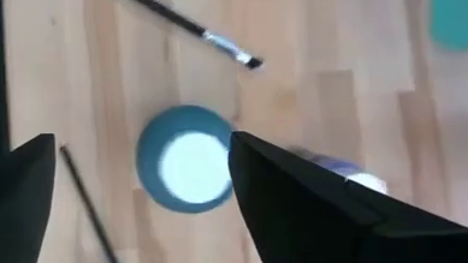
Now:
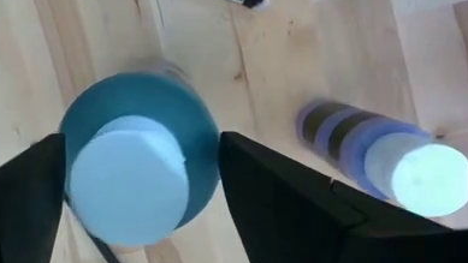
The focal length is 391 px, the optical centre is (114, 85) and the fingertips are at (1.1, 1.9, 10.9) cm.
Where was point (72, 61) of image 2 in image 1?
[107, 86]
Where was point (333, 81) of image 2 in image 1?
[306, 134]
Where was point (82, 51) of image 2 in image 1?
[117, 79]
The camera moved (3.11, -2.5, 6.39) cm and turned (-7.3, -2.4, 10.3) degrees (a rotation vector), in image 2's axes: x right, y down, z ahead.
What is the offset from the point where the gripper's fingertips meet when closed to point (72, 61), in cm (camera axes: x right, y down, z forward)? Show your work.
In image 1: (107, 86)
Lens distortion: small
Corrected for the turn = (107, 86) rotated by (7.3, 2.4, -10.3) degrees = (119, 36)
Shift in x = 119 − 72 = 47 px
Pixels from centre = 119 − 114 = 5 px
Depth = (focal length × move right − pixels from centre × move ahead) / shift = (391 × 3.11 − 5 × 6.39) / 47 = (1216.01 − 31.95) / 47 = 1184.06 / 47 = 25.2 cm
Right of the camera = (x − centre x) × depth / focal length = (72 − 114) × 25.2 / 391 = -2.7 cm
Down from the camera = (y − centre y) × depth / focal length = (61 − 85) × 25.2 / 391 = -1.5 cm
Offset = (right, down, depth) − fingertips = (-2.7, -1.5, 25.2) − (1.1, 1.9, 10.9) = (-3.8, -3.4, 14.3) cm
Would the fingertips close on that exact spot? no
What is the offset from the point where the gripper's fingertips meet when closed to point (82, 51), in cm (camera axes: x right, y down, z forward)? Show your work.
In image 1: (117, 79)
Lens distortion: small
Corrected for the turn = (117, 79) rotated by (7.3, 2.4, -10.3) degrees = (128, 27)
Shift in x = 128 − 82 = 46 px
Pixels from centre = 128 − 114 = 14 px
Depth = (focal length × move right − pixels from centre × move ahead) / shift = (391 × 3.11 − 14 × 6.39) / 46 = (1216.01 − 89.46) / 46 = 1126.55 / 46 = 24.5 cm
Right of the camera = (x − centre x) × depth / focal length = (82 − 114) × 24.5 / 391 = -2.0 cm
Down from the camera = (y − centre y) × depth / focal length = (51 − 85) × 24.5 / 391 = -2.1 cm
Offset = (right, down, depth) − fingertips = (-2.0, -2.1, 24.5) − (1.1, 1.9, 10.9) = (-3.1, -4.0, 13.6) cm
Would the fingertips close on that exact spot? no
